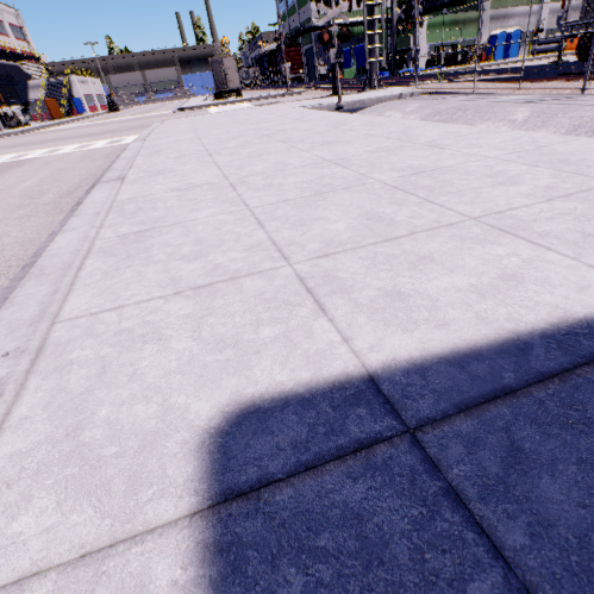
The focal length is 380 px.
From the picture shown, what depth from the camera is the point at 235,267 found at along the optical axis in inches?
91.5

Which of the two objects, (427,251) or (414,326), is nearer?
(414,326)

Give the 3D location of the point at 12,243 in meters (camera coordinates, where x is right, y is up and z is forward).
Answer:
(-3.11, 0.56, 4.51)

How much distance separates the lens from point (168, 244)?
9.40 ft

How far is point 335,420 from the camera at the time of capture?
1.15 m

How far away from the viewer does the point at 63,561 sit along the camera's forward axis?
91 centimetres

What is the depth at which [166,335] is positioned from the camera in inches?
69.1

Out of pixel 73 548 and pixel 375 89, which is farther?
pixel 375 89

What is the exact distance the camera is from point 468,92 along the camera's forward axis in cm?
1202

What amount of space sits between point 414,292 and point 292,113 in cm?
1185

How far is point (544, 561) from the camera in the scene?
0.72 meters

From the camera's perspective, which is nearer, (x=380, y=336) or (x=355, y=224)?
(x=380, y=336)

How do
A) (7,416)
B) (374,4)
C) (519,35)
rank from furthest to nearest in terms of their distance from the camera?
(519,35)
(374,4)
(7,416)

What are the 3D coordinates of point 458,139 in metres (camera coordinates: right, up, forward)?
(2.09, 2.00, 4.92)

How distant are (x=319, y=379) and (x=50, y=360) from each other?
1.21 m

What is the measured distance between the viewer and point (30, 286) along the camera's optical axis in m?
2.46

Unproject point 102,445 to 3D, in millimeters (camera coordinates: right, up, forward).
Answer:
(-608, -474, 1218)

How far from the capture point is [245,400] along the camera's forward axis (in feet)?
4.24

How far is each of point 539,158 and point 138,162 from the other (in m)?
6.10

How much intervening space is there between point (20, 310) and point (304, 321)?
159 centimetres

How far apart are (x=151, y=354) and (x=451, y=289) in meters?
1.35

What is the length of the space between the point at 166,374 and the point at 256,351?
1.16 ft

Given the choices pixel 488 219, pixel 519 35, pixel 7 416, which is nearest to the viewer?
pixel 7 416
